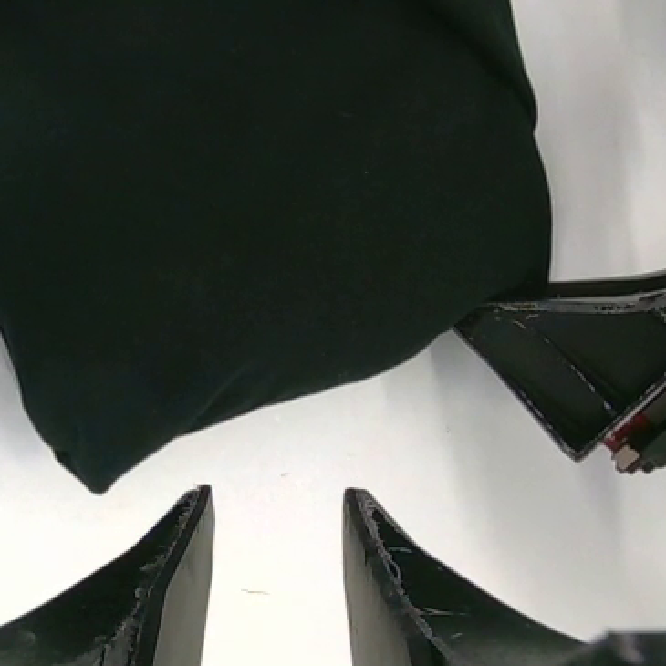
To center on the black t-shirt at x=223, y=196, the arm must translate left.
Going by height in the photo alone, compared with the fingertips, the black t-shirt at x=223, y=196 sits higher.
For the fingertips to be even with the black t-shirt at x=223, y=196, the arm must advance 12 cm.
